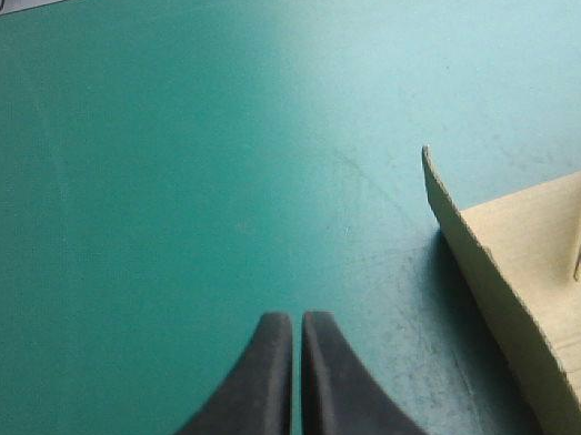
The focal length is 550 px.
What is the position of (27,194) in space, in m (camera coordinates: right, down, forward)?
(-0.204, -0.018, 0.431)

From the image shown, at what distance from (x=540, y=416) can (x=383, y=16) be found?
12.43 inches

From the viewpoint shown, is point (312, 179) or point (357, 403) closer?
point (357, 403)

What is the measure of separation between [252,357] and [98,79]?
0.436 metres

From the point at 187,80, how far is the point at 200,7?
84mm

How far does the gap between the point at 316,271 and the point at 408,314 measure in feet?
0.209

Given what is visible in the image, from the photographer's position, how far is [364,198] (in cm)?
37.3

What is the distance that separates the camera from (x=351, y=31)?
1.460 feet

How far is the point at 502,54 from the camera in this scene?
40.6 cm

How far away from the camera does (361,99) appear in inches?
16.21

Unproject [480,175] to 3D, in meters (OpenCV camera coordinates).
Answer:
(0.126, -0.028, 0.364)

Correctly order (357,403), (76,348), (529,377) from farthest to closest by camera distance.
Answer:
(76,348)
(529,377)
(357,403)

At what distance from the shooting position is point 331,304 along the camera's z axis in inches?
13.50

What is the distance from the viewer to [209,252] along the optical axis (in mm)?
376

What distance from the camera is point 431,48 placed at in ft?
1.383

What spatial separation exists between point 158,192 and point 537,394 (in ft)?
0.912

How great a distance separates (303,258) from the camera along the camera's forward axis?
361 millimetres

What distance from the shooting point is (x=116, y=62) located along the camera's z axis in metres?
0.481

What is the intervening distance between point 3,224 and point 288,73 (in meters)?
0.247

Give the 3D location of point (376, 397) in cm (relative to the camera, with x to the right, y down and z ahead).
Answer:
(1.3, 2.7, 8.3)

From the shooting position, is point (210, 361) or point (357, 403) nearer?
point (357, 403)

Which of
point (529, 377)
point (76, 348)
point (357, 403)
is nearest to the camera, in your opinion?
point (357, 403)
